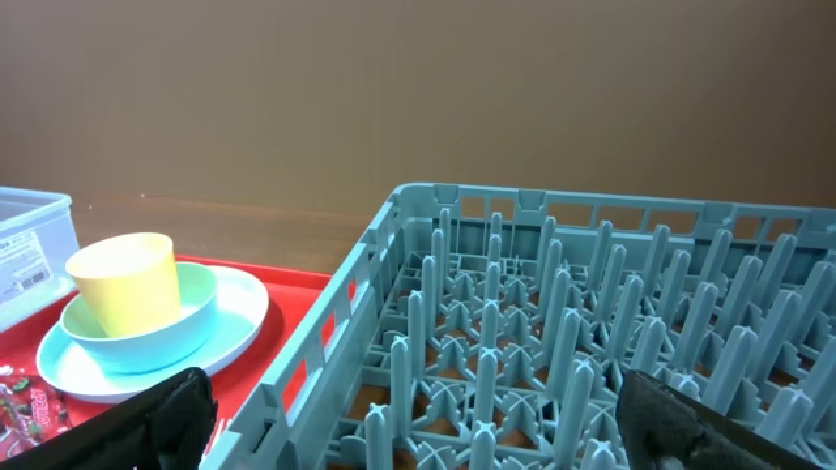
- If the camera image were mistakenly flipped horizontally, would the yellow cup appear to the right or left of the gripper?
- Right.
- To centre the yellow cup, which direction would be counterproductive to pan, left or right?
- Right.
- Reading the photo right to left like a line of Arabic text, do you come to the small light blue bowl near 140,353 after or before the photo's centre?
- After.
